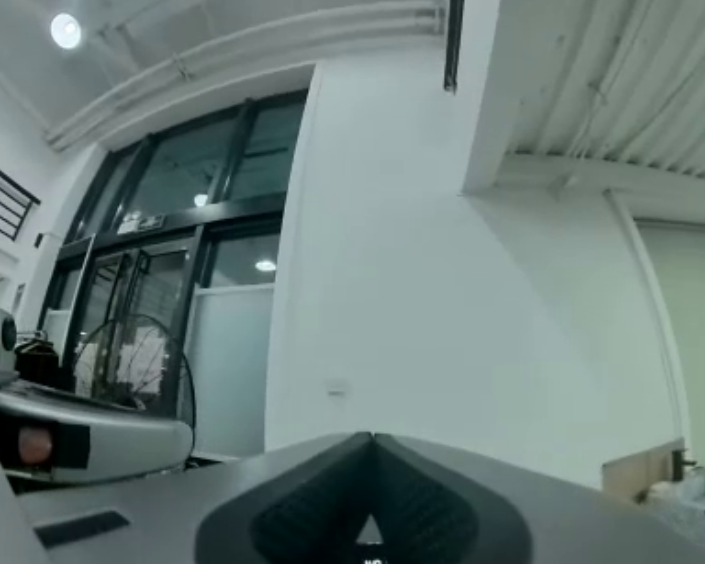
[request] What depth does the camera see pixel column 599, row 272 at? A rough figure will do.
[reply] The depth is 129 centimetres.
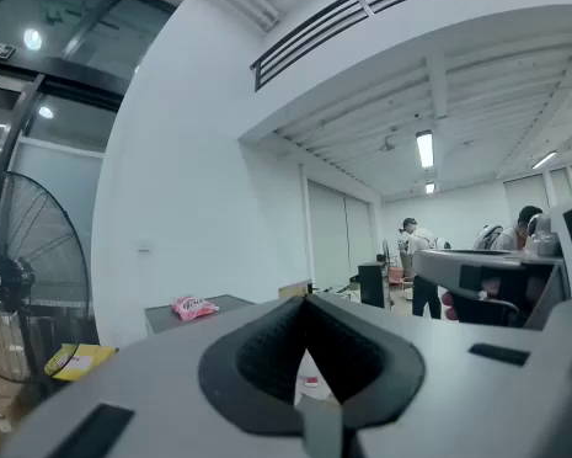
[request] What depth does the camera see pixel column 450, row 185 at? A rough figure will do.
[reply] The depth is 398 centimetres.
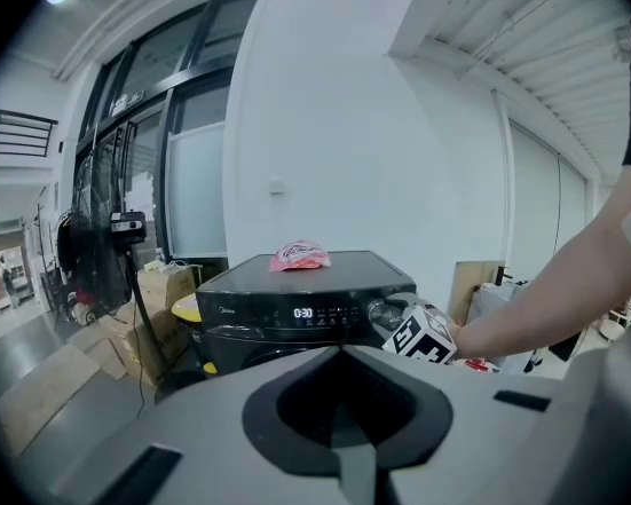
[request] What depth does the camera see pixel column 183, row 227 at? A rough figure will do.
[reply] The depth is 151 centimetres.
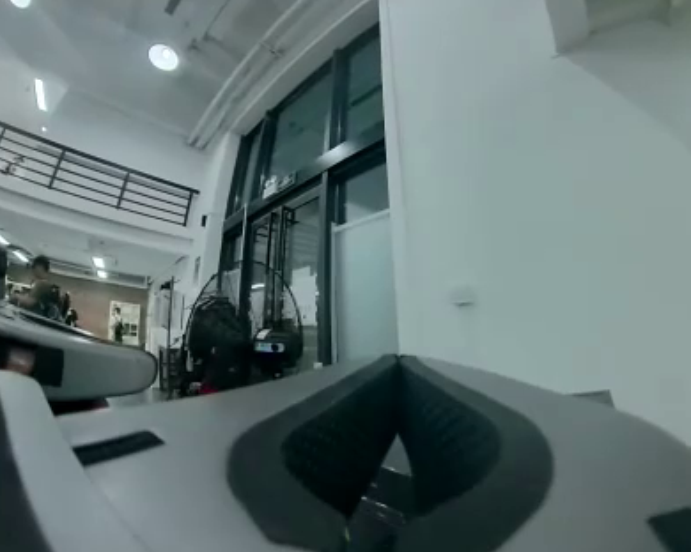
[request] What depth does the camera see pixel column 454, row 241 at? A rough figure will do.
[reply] The depth is 121 centimetres.
